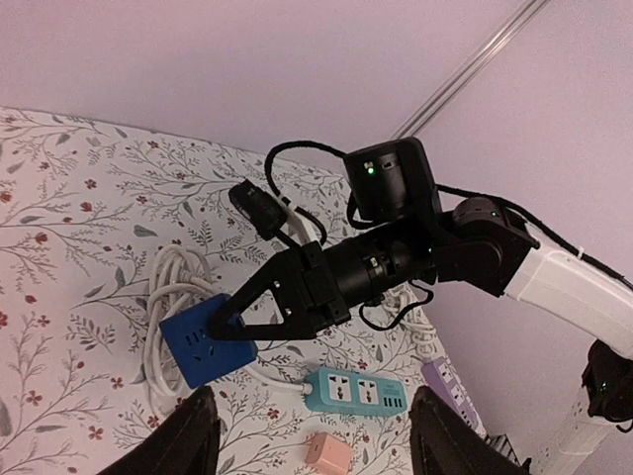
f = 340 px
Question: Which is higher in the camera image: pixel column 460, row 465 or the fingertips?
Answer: In the camera image, the fingertips appear higher than pixel column 460, row 465.

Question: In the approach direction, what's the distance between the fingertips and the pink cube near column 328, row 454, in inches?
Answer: 4.8 inches.

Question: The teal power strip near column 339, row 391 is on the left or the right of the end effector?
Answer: Right, no doubt.

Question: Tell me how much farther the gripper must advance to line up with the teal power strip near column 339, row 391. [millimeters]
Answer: About 201 millimeters.

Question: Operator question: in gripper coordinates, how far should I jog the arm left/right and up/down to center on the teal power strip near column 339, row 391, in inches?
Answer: Shift 1.2 inches right and 9.7 inches down.

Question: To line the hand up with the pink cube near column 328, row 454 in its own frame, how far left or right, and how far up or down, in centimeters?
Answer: It's 1.6 centimeters right and 26.5 centimeters down.

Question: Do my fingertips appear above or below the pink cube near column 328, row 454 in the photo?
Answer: In the photo, the fingertips are above the pink cube near column 328, row 454.

